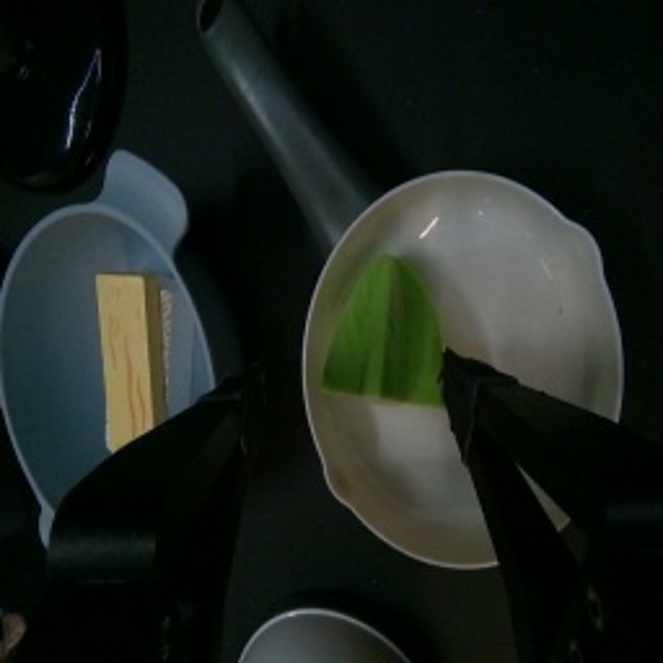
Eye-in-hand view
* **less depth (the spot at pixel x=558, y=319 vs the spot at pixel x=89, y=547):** The spot at pixel x=89, y=547
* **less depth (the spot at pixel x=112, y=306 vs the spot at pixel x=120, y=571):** The spot at pixel x=120, y=571
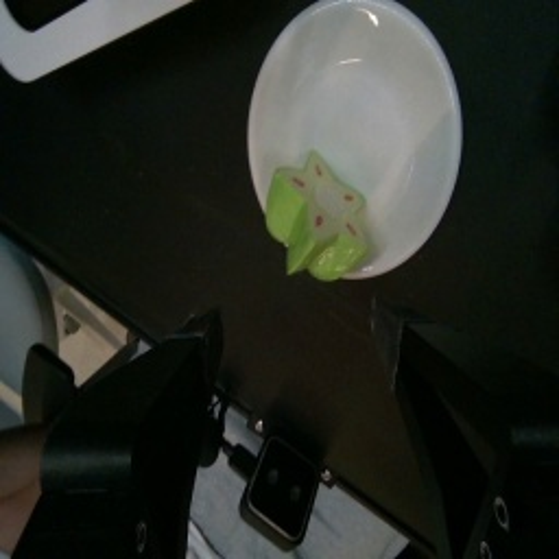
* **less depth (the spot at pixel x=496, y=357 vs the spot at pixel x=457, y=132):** The spot at pixel x=496, y=357
